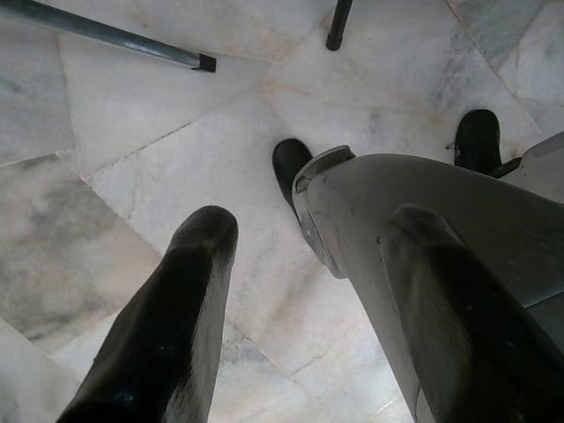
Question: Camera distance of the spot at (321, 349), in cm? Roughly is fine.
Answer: 65 centimetres

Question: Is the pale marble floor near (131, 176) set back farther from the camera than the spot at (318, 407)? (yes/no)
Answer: No

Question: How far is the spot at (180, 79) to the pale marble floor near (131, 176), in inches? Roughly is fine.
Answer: 7 inches

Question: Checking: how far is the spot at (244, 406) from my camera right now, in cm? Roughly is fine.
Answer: 67 centimetres

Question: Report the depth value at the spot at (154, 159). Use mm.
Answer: 569 millimetres

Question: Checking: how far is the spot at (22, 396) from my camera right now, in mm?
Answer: 639 millimetres

